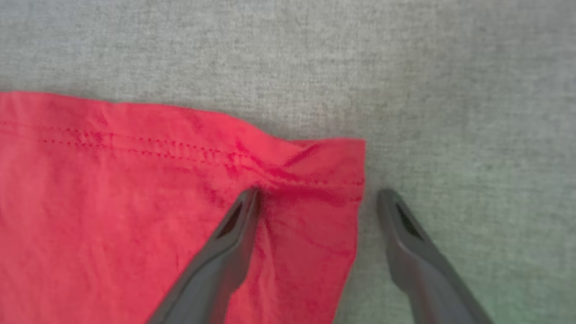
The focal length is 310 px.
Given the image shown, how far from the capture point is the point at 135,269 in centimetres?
11.0

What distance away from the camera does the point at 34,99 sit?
12.7cm

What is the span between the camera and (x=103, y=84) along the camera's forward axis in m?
0.121

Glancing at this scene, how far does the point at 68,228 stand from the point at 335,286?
10.1 centimetres

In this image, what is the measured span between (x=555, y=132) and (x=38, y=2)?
0.199 m

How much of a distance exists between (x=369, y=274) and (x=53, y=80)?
140 mm

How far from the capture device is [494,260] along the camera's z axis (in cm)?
8.1

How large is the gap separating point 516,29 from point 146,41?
12.4cm

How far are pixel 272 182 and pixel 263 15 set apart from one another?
0.057m

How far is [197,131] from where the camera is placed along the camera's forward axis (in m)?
0.108

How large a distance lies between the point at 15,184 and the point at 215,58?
9.6cm

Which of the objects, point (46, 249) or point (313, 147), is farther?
point (46, 249)

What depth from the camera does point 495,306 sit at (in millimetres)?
80

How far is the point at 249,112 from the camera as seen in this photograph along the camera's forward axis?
104 millimetres

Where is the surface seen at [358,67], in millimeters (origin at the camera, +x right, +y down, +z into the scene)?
(22, -30, 97)

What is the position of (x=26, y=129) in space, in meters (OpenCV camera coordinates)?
(-0.103, -0.013, 0.127)

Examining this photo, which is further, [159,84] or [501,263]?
[159,84]

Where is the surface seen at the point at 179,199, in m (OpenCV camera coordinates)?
(-0.037, 0.013, 0.108)

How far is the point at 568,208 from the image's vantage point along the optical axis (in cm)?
7.8

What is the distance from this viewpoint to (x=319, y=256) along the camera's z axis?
95mm
